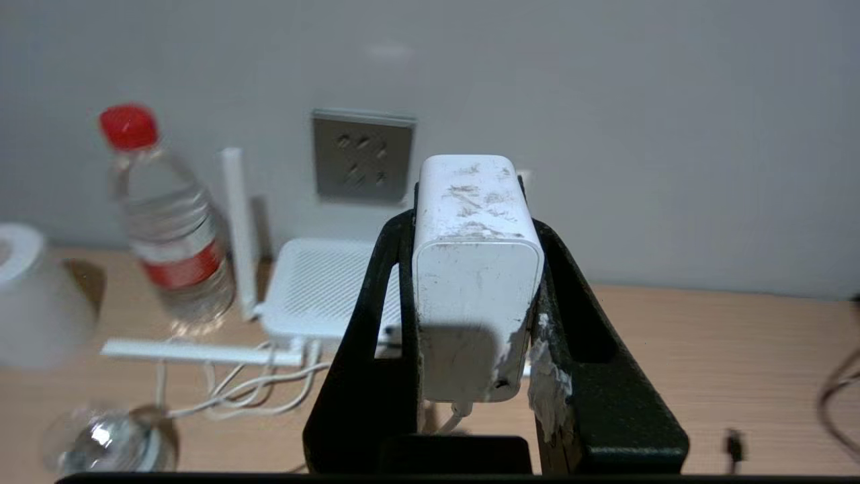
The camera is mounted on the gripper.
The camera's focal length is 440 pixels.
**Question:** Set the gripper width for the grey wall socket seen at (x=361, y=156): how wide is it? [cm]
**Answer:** About 8.9 cm across.

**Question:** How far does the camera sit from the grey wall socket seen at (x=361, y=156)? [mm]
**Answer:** 404 mm, roughly.

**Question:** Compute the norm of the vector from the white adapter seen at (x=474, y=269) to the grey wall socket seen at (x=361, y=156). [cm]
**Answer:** That's roughly 32.9 cm.

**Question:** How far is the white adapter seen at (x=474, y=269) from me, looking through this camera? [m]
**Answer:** About 0.096 m from the camera.

